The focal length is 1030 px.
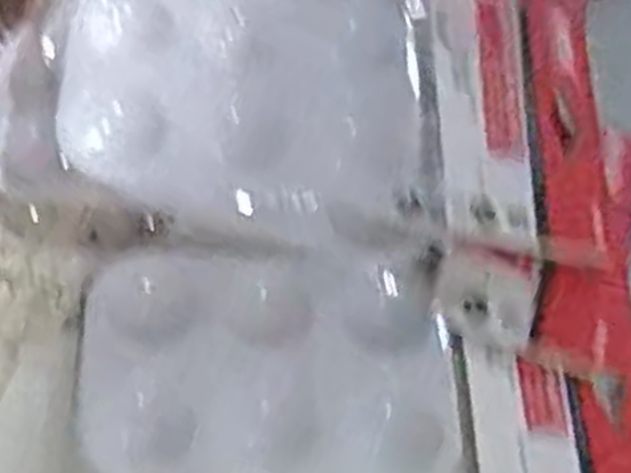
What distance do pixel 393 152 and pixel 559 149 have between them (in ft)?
0.226

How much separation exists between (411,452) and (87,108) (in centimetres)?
15.8

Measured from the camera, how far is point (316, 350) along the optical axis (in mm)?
348

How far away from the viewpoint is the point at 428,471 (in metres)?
0.339

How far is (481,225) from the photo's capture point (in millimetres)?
365

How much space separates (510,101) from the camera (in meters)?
0.396

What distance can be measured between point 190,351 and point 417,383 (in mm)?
76

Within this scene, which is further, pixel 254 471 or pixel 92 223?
pixel 92 223

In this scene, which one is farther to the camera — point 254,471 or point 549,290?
point 549,290

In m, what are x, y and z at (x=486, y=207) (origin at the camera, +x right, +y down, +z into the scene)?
(0.058, -0.010, 0.366)

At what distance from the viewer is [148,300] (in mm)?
352

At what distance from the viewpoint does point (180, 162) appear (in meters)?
0.351

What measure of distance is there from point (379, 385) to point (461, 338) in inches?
1.33

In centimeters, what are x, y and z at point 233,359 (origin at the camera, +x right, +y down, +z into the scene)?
(-2.7, 4.1, 34.0)

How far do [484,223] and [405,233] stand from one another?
27mm

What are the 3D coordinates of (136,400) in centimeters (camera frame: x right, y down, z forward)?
(-5.8, 5.4, 33.0)

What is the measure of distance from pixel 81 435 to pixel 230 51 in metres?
0.145

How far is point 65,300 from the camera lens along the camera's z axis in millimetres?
358

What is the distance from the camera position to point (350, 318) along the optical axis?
357 mm

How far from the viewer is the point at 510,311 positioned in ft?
1.184
